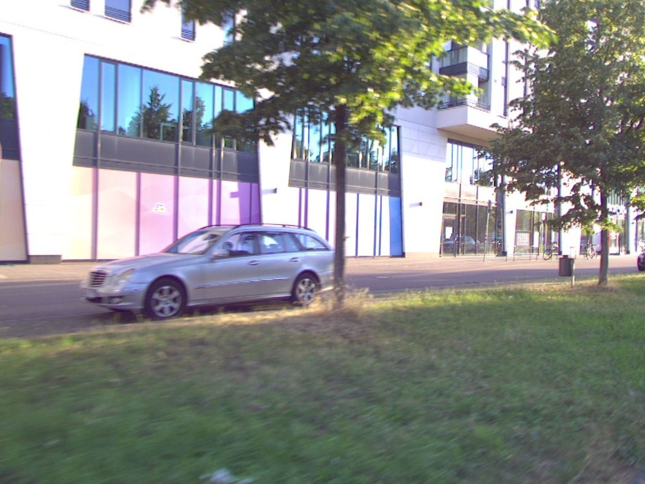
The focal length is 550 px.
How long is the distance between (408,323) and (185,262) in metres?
3.43

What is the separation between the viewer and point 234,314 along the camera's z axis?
26.3 ft

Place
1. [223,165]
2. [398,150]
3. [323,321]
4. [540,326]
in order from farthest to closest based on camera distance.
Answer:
1. [398,150]
2. [223,165]
3. [540,326]
4. [323,321]

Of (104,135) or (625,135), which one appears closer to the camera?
(625,135)

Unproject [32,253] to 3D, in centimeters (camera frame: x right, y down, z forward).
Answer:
(-924, 35, 1689)

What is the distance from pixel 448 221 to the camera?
1311 inches

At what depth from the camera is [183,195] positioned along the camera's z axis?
68.1ft

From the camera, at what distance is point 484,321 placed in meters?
8.33

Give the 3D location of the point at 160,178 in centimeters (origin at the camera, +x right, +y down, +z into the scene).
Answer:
(-607, -228, 2008)

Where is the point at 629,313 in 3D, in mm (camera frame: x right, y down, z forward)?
(5264, 1189, 9755)

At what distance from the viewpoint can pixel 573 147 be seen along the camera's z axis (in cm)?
1326

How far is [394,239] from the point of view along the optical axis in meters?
29.7

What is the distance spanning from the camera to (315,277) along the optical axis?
1013cm

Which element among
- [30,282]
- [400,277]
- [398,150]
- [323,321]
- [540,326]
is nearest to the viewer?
[323,321]

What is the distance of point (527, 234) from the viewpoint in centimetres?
3998

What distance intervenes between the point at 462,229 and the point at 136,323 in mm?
29160

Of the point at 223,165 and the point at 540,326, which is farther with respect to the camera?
the point at 223,165

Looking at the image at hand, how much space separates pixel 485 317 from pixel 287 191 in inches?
642

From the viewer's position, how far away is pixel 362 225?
2791 cm

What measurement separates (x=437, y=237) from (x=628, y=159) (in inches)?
761

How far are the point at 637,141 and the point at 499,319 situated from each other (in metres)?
7.99

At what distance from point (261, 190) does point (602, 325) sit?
16.4 m

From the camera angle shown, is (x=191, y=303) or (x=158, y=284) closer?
(x=158, y=284)
